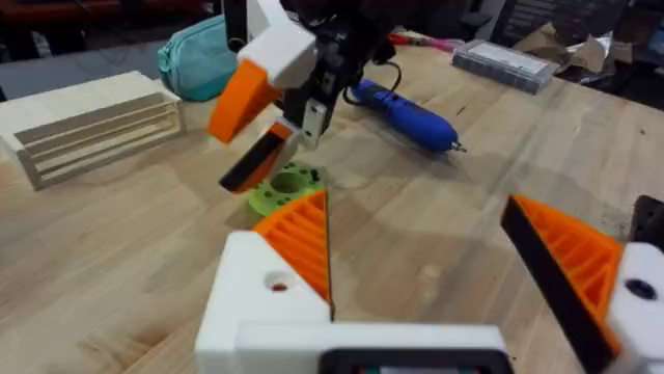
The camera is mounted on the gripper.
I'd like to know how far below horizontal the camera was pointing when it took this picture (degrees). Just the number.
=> 38
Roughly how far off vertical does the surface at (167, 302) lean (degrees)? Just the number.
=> 90
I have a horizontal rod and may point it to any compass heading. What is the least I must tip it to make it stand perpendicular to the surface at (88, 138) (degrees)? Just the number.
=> 3
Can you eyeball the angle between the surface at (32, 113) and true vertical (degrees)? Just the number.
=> 89
